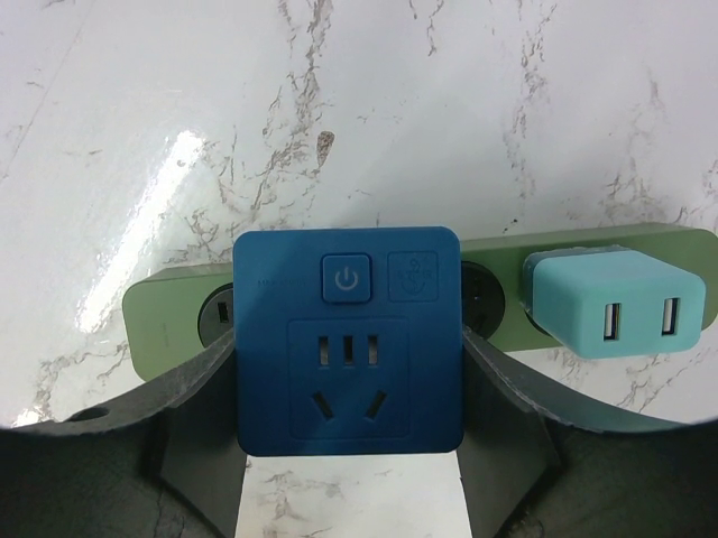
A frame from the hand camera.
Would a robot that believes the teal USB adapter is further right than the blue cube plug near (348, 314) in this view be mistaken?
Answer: No.
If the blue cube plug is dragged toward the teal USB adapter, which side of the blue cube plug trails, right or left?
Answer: Left.
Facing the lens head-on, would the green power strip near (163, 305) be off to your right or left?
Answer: Right.
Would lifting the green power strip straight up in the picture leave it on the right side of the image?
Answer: No.
